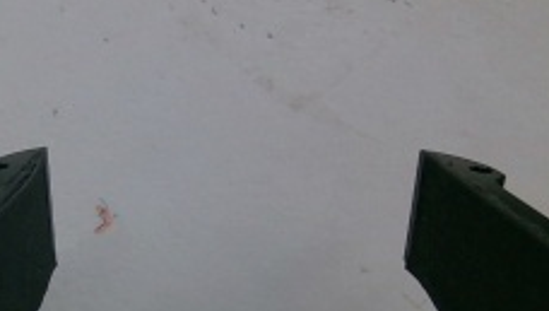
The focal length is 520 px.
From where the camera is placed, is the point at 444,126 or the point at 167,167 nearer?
the point at 167,167

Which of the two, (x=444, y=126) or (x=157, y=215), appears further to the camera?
(x=444, y=126)

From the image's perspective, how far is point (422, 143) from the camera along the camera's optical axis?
223 millimetres

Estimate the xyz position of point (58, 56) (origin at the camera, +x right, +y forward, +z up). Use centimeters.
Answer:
(-9.4, 21.7, 4.4)

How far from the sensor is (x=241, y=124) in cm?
21.1

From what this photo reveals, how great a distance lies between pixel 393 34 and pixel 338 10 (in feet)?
0.10

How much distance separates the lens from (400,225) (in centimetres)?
19.5

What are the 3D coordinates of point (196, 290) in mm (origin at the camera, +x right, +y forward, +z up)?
(-25, 164, -43)

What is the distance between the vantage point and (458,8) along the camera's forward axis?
289 millimetres

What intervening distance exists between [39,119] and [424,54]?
177 millimetres

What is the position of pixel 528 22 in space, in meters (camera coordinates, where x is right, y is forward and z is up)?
(0.126, 0.290, 0.067)

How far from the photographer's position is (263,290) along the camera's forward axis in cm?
16.9

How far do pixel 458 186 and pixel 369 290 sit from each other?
9.1 centimetres

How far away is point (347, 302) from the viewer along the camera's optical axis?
6.78 inches

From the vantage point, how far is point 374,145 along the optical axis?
217 mm

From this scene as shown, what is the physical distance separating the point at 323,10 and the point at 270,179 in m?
0.11

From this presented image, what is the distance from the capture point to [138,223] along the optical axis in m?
0.17

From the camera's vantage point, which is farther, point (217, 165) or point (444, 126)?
point (444, 126)

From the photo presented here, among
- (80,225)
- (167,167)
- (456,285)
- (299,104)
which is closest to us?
(456,285)

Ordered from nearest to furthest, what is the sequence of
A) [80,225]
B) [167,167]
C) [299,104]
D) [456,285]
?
[456,285] → [80,225] → [167,167] → [299,104]

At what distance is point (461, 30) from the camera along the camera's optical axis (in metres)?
0.28

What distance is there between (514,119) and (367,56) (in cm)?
6.6
